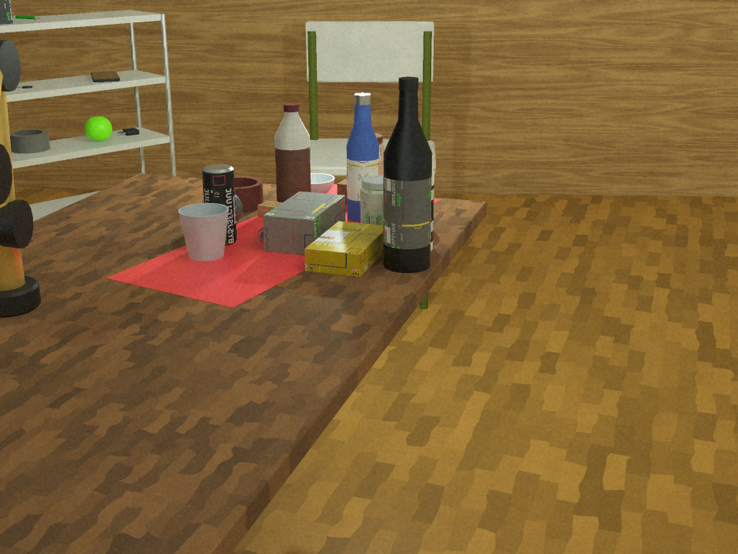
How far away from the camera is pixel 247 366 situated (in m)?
1.25

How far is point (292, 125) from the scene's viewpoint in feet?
6.09

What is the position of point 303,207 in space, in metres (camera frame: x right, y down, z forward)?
(-0.113, -0.119, 1.700)

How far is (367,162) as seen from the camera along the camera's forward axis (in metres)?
1.80

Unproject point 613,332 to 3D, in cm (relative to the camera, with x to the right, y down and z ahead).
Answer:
(73.3, 16.7, 296.4)

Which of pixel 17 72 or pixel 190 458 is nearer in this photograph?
pixel 190 458

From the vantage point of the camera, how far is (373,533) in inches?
78.79

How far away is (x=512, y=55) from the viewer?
13.920ft

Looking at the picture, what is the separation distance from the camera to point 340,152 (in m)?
3.18

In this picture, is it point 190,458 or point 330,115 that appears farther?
point 330,115

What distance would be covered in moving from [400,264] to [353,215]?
0.29 m

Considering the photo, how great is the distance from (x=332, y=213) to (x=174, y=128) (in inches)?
113.26

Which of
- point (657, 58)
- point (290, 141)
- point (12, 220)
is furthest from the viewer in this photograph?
point (657, 58)

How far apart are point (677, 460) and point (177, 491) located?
5.197 ft

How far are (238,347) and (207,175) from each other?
0.45 meters

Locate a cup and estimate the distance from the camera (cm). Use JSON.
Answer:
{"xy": [204, 230], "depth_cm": 160.2}

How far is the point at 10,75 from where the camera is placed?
52.81 inches

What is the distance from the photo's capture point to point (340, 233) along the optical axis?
5.383 ft
